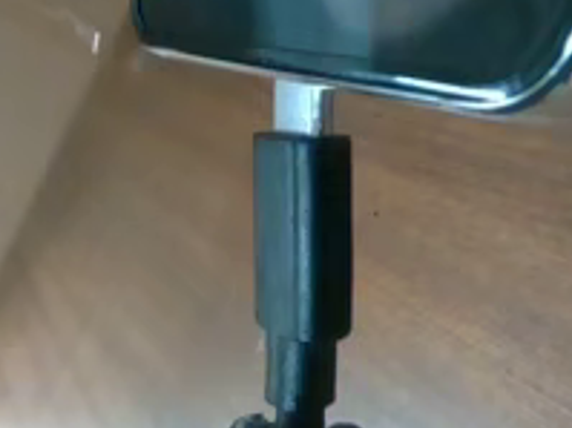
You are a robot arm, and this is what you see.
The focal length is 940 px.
Between the point at (409, 38) and the point at (208, 254), the one closer to the camera is the point at (409, 38).
From the camera's viewpoint, the closer of the point at (331, 153) and the point at (76, 53) is the point at (331, 153).
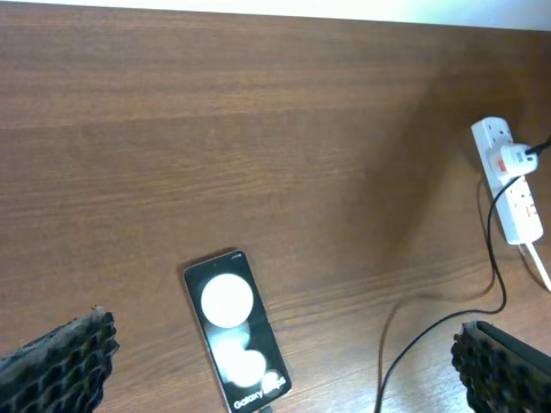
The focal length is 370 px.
Between the point at (450, 243) and the point at (268, 311), the one closer to the camera is the point at (268, 311).
From the camera's viewpoint, the closer of the point at (193, 282) and the point at (417, 135) is the point at (193, 282).
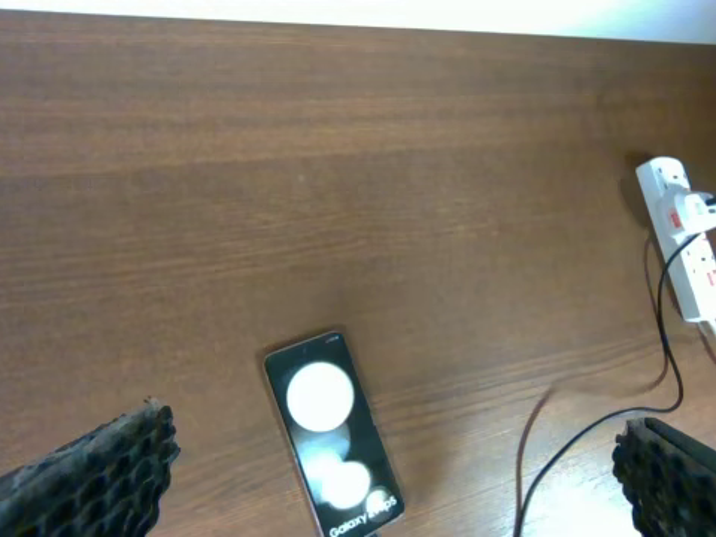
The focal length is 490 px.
Between the point at (54, 233) and the point at (384, 64), the one closer to the camera is the point at (54, 233).
From the camera's viewpoint, the closer of the point at (29, 269) and the point at (337, 224) is the point at (29, 269).
